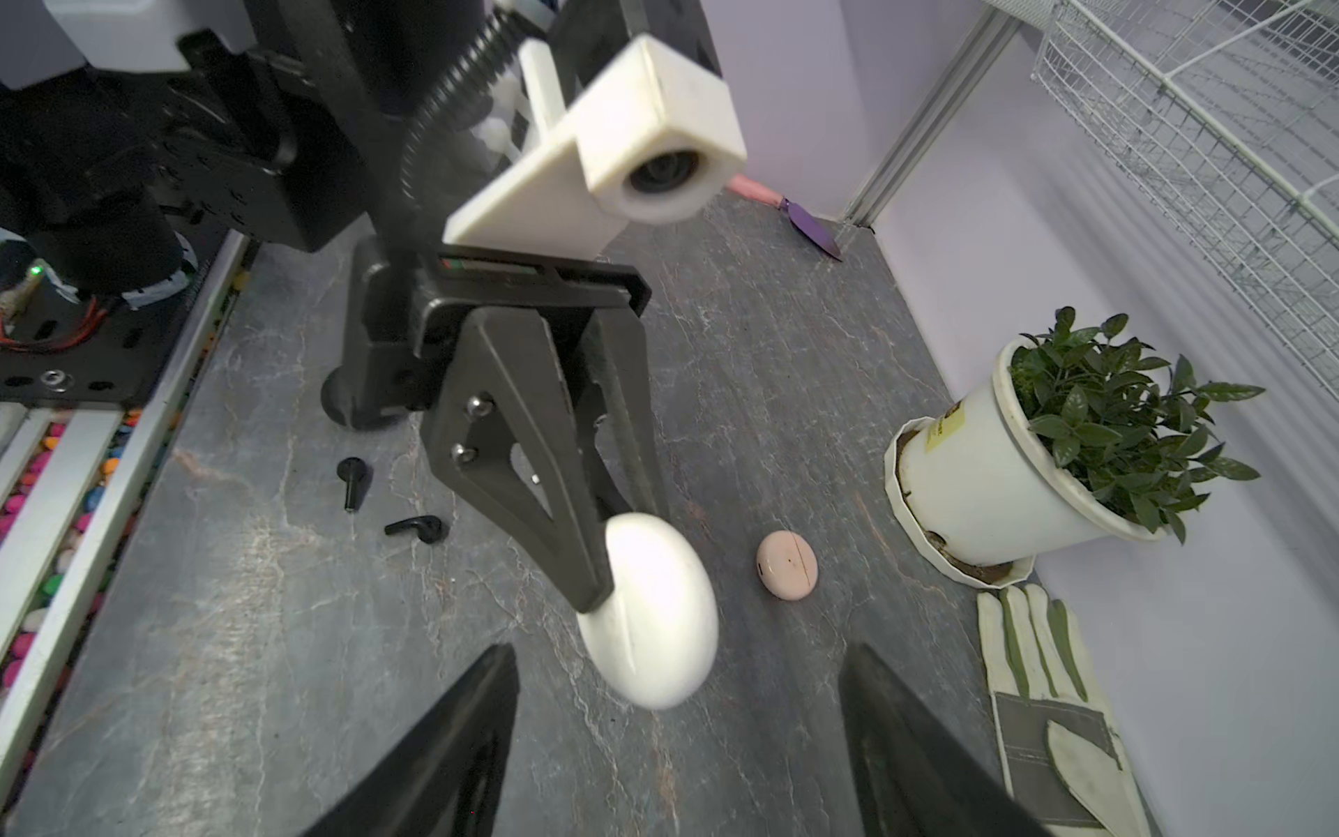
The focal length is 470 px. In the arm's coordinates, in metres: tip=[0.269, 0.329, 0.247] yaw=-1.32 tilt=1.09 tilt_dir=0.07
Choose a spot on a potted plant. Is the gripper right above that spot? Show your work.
Potted plant: pixel (1076, 451)
Where the gripper would land: (623, 689)
Offset right in the picture ≈ 0.301 m
Offset up in the picture ≈ 0.134 m
Picture right, in the arm's axes = (cos(yaw), sin(yaw)) = (cos(-1.32), sin(-1.32)) = (0.248, -0.969)
Picture up, in the arm's axes = (-sin(yaw), cos(yaw)) = (0.969, 0.248)
Move = offset right * picture right + offset up * picture up = 0.301 * (0.248, -0.969) + 0.134 * (0.969, 0.248) = (0.204, -0.258) m
New position = tip + move = (0.269, 0.329) + (0.204, -0.258) = (0.473, 0.071) m
Distance to move = sqrt(0.204^2 + (-0.258)^2) = 0.329 m
Lined up (within 0.02 m)? 0.329 >= 0.02, so no
